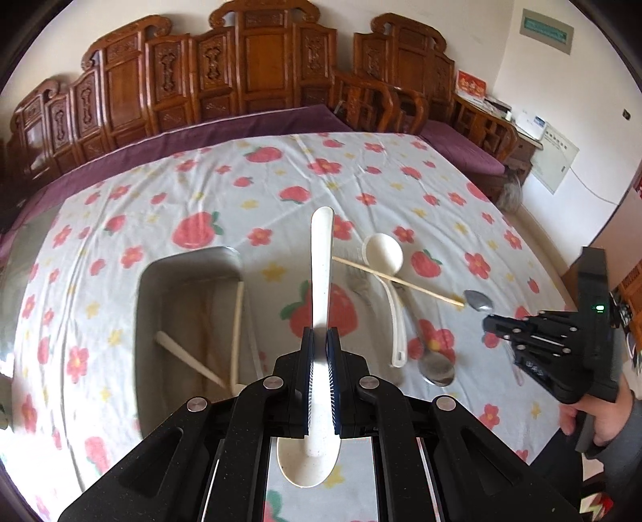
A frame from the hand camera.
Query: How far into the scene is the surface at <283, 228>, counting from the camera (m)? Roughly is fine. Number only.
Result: 0.35
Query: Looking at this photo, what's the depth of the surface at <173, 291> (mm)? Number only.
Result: 270
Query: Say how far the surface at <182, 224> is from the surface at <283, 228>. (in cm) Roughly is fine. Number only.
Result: 17
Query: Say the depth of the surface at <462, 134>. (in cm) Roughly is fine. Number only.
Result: 116
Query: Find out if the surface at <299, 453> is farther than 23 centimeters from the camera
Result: No
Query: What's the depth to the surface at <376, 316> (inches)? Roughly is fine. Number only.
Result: 11
